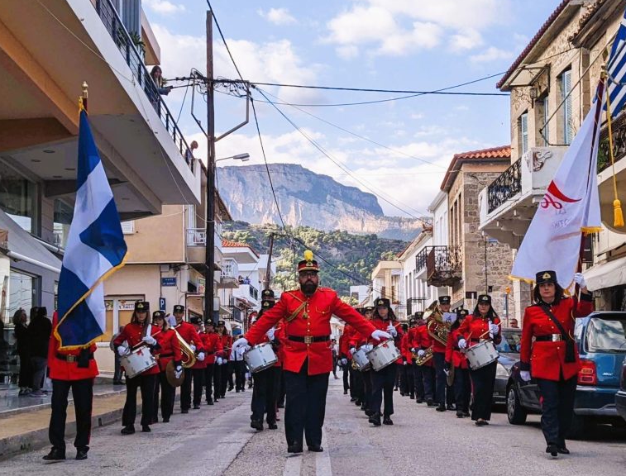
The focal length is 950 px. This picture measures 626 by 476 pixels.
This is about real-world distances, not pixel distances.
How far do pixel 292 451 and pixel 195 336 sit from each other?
7312 mm

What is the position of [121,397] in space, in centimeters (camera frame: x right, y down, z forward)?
(-419, 348, 2077)

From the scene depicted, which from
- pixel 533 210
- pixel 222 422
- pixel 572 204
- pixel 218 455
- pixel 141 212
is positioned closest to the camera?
pixel 218 455

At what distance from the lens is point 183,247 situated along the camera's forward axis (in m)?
38.7

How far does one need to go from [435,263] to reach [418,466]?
115 ft

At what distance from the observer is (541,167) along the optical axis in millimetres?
22000

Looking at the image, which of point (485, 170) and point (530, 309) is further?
point (485, 170)

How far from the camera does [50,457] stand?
10.2 meters

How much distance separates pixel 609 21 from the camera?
2107cm

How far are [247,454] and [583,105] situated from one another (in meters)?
15.8

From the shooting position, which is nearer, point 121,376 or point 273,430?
point 273,430

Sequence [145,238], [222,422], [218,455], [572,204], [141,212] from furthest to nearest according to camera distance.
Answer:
[145,238]
[141,212]
[222,422]
[572,204]
[218,455]

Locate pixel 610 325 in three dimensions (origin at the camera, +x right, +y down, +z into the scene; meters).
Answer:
(3.85, 1.13, 12.30)

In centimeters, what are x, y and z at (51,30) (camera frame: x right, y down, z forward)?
(-393, -312, 1430)

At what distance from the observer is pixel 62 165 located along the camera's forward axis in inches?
859

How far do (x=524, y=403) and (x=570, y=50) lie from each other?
1333 cm

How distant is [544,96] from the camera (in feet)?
89.6

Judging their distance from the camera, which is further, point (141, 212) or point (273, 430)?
point (141, 212)

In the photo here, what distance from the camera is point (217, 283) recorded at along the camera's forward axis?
162 ft

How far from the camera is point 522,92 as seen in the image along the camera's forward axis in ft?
95.7

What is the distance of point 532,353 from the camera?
1042 cm

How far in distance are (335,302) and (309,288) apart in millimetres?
354

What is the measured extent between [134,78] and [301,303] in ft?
32.5
